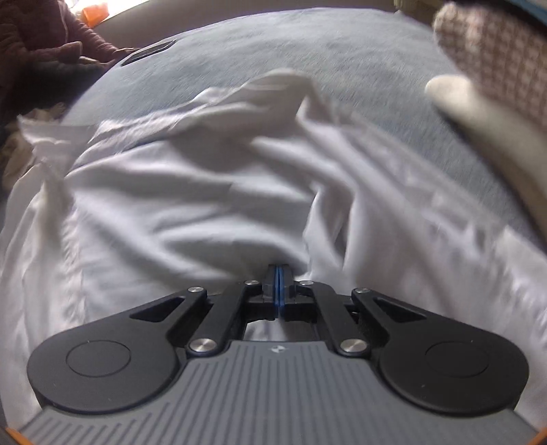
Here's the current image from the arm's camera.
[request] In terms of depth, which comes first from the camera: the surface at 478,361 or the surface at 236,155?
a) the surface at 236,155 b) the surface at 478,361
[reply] b)
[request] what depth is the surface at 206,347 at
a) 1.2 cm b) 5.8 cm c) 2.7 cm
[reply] b)
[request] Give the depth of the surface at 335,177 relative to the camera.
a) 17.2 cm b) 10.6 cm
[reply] a)
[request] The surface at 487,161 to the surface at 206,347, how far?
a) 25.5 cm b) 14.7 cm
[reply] a)
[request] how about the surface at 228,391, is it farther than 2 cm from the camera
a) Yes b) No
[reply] a)
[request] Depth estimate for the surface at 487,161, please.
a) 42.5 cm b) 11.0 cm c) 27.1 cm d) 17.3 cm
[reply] d)
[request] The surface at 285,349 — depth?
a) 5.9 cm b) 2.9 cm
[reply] a)
